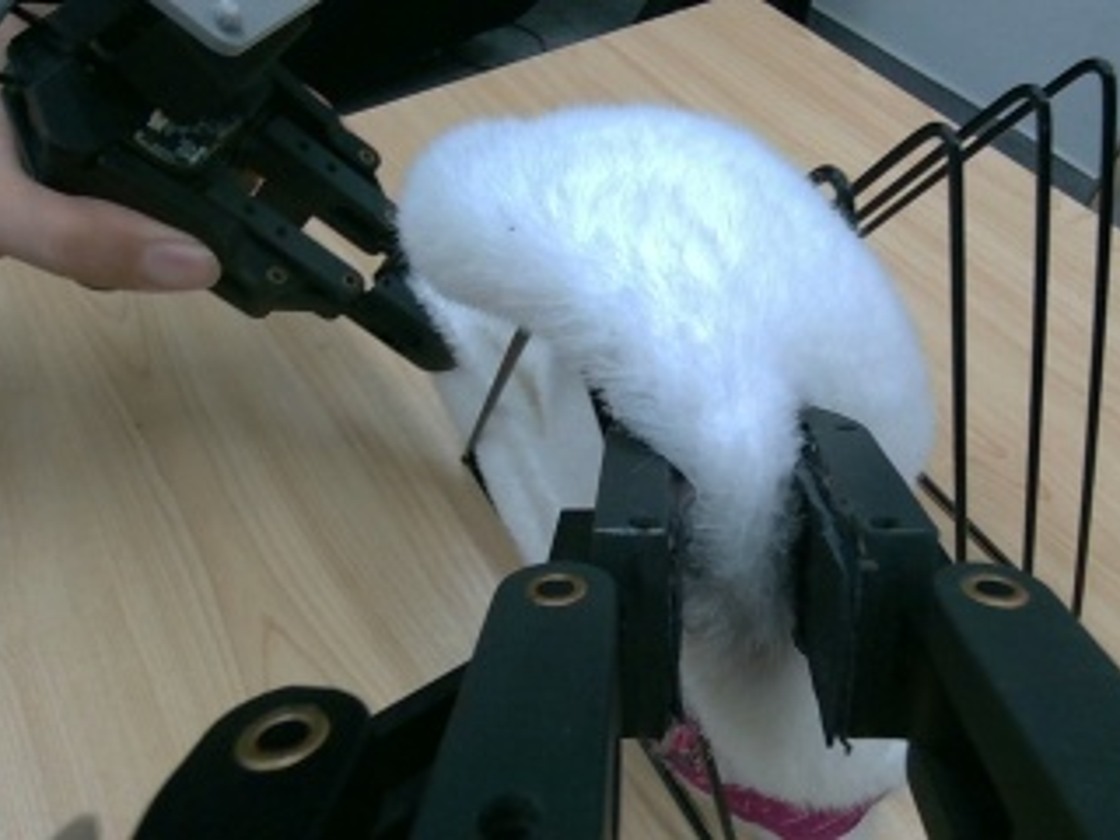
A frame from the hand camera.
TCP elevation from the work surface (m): 0.173
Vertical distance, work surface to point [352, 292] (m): 0.095
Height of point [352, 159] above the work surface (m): 0.111
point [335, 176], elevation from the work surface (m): 0.113
